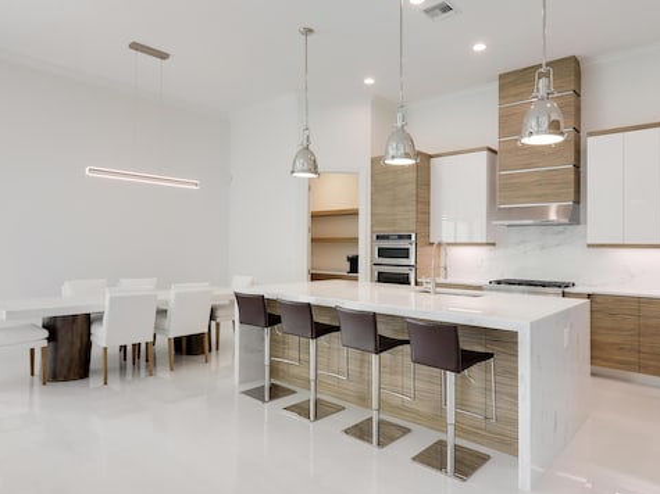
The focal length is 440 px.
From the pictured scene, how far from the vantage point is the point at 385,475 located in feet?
8.40

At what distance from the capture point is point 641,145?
3939 millimetres

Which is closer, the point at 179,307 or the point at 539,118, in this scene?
the point at 539,118

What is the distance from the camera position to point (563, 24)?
12.4 ft

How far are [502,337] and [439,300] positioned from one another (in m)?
0.56

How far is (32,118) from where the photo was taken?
554cm

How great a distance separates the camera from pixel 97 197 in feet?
19.8

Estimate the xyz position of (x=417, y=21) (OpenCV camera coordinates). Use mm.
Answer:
(812, -2072, 3939)

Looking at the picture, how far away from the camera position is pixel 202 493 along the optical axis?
248 cm

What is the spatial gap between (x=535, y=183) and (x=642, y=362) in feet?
6.67

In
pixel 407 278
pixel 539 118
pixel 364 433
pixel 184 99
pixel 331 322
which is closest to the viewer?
pixel 539 118

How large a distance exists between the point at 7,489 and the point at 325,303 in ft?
6.78

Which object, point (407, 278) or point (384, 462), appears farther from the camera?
point (407, 278)

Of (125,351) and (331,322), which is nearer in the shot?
(331,322)

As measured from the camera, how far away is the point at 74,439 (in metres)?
3.20

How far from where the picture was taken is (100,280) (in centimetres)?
553

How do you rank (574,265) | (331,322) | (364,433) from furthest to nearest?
(574,265) > (331,322) > (364,433)

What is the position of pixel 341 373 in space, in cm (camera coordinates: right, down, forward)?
(11, 108, 377)

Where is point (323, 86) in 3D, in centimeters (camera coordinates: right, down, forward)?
(-7, -213, 584)

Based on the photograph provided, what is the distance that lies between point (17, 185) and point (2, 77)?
1.21 metres

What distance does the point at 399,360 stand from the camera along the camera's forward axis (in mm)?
3337

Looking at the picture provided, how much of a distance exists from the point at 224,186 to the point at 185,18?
3.44 metres

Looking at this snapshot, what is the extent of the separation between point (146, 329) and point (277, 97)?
367 cm
